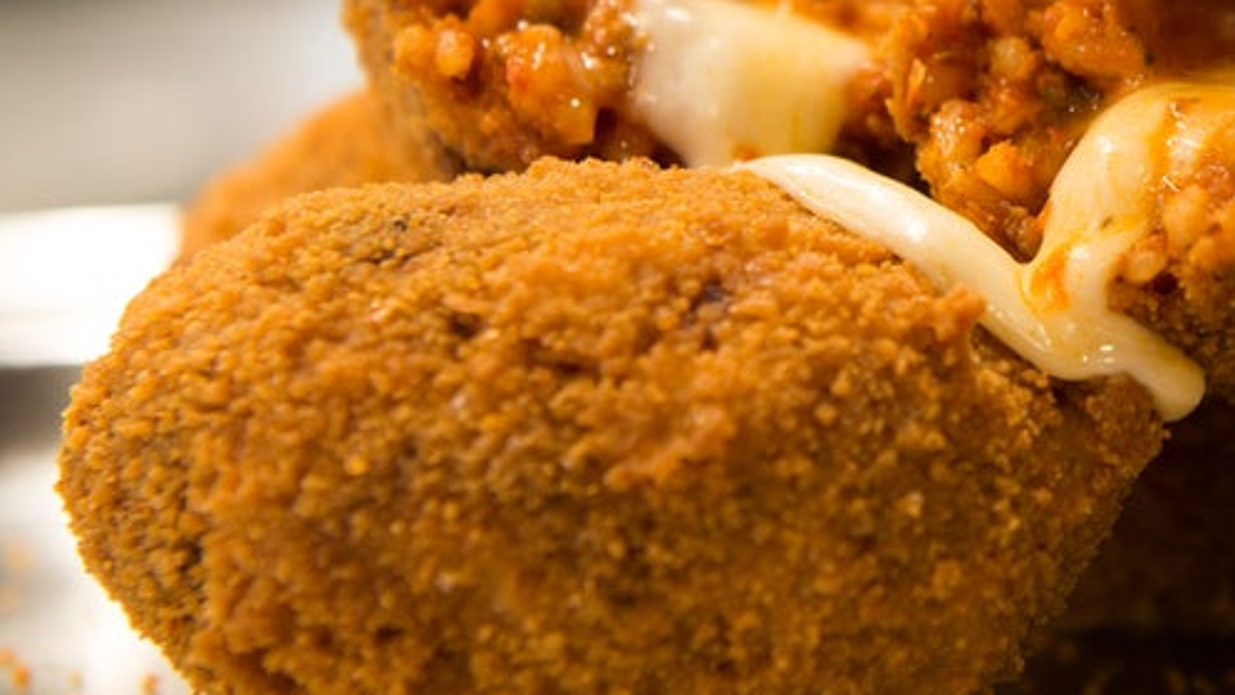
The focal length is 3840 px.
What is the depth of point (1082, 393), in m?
0.305
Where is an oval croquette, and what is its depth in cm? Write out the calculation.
Location: (586, 482)
Endpoints: (68, 452), (1112, 512)
Size in pixels = √((1112 − 68)² + (512 − 452)²) = 1046 px
Actual size ≈ 8.0 cm
Depth = focal length × actual size / size in pixels = 3840 × 8.0 / 1046 = 29.4 cm
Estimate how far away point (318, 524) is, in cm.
28.9
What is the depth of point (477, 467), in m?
0.287
